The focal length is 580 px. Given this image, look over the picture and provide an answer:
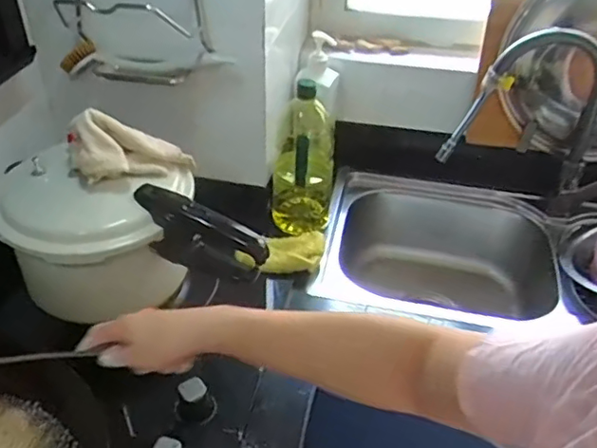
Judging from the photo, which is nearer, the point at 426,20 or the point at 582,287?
the point at 582,287

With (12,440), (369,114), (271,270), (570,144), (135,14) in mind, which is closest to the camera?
(12,440)

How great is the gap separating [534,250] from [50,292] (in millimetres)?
1033

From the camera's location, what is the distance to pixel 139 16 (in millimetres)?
920

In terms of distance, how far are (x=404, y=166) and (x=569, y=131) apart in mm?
404

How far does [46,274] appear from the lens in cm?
77.3

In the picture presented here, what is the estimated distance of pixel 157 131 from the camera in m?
1.125

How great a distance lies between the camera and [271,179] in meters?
1.077

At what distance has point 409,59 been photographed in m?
1.321

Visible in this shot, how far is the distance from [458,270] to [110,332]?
103.2 cm

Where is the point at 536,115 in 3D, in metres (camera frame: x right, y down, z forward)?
(0.511, -0.234, 1.291)

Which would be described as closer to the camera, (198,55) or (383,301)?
(198,55)

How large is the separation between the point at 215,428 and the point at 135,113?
2.008 ft

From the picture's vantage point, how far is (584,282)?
41.66 inches

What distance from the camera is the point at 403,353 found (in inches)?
19.61

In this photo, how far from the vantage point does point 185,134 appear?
1120 mm

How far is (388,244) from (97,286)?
2.602 feet

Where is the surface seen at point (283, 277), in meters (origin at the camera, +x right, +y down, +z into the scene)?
(-0.027, 0.094, 1.021)

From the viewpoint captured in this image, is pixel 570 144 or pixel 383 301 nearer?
pixel 383 301

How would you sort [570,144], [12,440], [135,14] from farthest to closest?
[570,144] > [135,14] > [12,440]

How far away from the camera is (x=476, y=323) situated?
39.02 inches

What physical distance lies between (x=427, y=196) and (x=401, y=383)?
0.882 meters

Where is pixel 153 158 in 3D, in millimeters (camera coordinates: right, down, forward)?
(-200, -90, 795)
